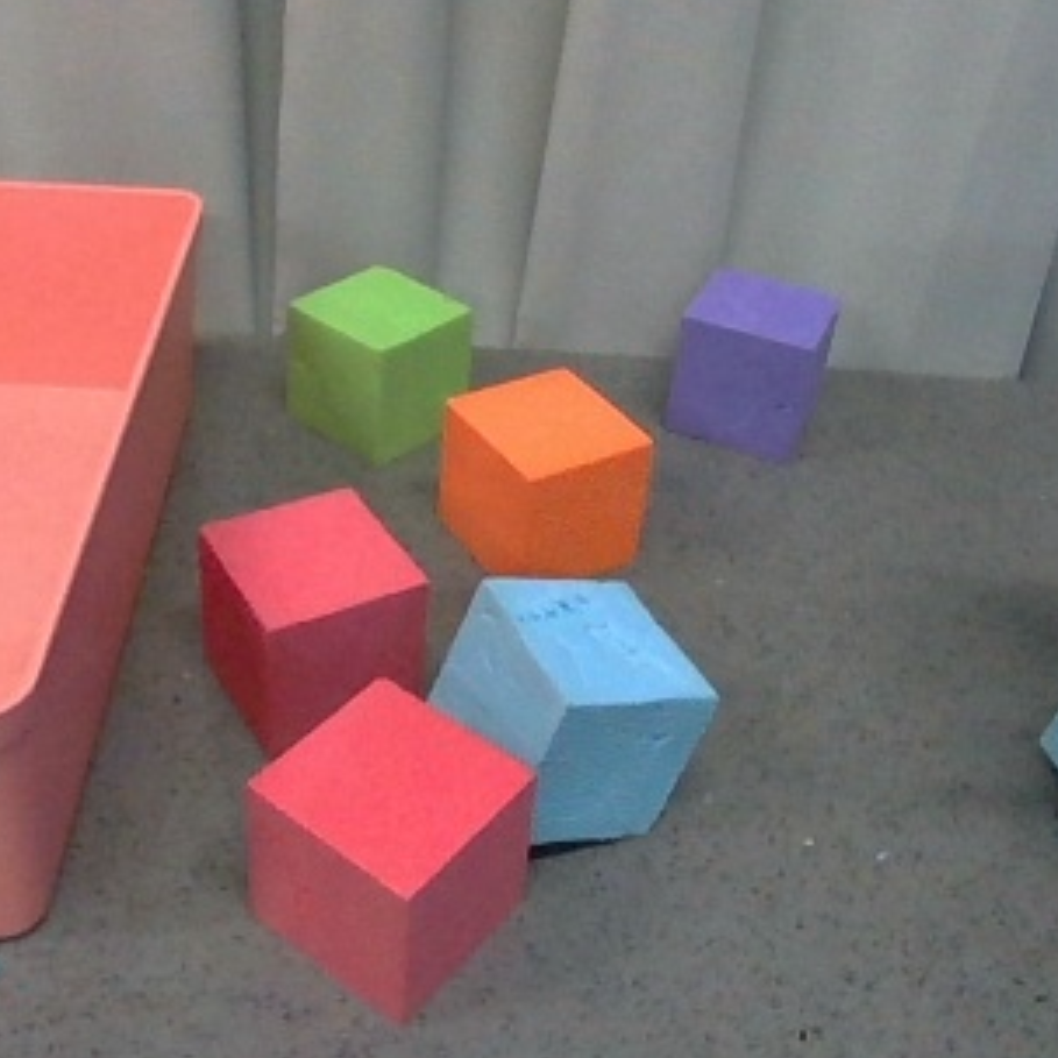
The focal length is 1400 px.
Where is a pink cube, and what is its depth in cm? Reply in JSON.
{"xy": [392, 822], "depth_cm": 37.8}
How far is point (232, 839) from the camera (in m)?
0.444
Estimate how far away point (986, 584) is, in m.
0.581
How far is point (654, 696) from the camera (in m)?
0.417
